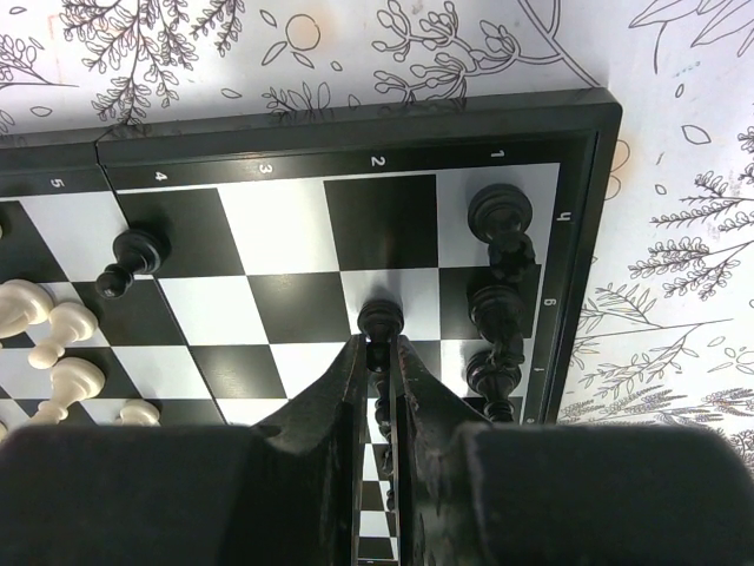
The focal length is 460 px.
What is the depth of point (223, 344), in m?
0.174
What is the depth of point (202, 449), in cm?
3.5
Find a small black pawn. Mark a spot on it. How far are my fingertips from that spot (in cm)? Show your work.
Where the fingertips would meet: pixel (376, 348), depth ~ 14.9 cm
Small black pawn: pixel (139, 252), depth ~ 14.0 cm
Forward = object depth - fingertip depth = 14.0 - 14.9 = -0.9 cm
Right of the fingertips ~ -7.2 cm
Down from the fingertips ~ -3.0 cm
Straight-line distance = sqrt(forward**2 + right**2 + down**2) = sqrt((-0.9)**2 + (-7.2)**2 + (-3.0)**2) = 7.9 cm
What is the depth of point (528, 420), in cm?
18.9
